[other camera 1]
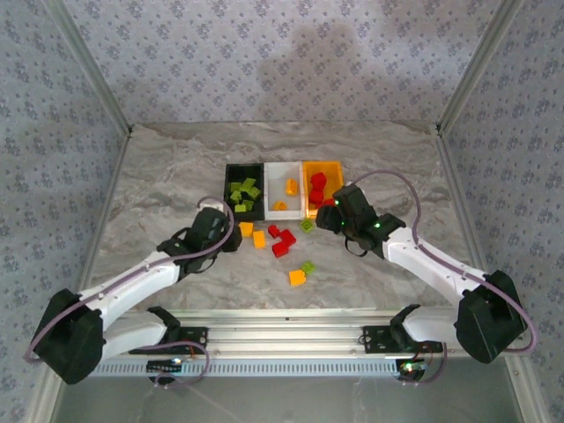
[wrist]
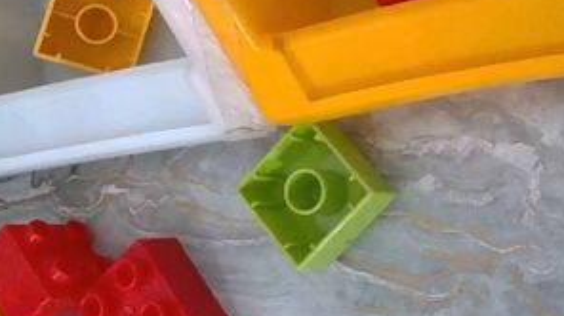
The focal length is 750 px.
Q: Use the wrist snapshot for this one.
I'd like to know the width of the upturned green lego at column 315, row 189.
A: around 0.036 m
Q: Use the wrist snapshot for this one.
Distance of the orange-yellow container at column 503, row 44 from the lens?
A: around 0.181 m
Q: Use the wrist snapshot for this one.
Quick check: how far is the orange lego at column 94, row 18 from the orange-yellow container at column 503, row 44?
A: around 0.144 m
